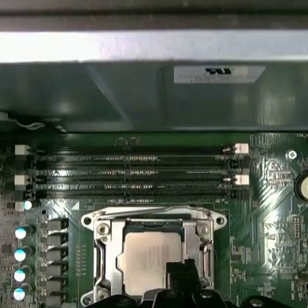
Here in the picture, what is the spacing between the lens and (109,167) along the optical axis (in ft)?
0.682

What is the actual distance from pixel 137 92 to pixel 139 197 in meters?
0.101

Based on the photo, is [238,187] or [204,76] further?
[238,187]

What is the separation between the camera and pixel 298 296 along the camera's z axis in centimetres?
19.6

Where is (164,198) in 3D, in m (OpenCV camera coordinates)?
(0.008, 0.031, 0.204)

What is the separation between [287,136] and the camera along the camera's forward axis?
20.6cm

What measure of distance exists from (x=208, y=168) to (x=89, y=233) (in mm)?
96

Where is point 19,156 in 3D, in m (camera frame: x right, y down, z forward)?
(-0.091, 0.002, 0.199)

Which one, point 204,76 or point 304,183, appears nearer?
point 204,76

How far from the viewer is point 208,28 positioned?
2.37 inches

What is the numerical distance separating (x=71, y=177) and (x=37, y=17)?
15.7 centimetres

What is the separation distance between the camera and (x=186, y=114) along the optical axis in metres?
0.163

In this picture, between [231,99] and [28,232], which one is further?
[28,232]

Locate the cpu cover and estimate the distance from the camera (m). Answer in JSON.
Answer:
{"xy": [152, 220], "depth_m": 0.198}

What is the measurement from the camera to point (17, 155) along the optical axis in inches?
7.89

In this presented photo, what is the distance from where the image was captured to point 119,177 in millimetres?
206

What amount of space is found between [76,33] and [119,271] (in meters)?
0.171

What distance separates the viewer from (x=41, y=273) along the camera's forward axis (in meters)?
0.205
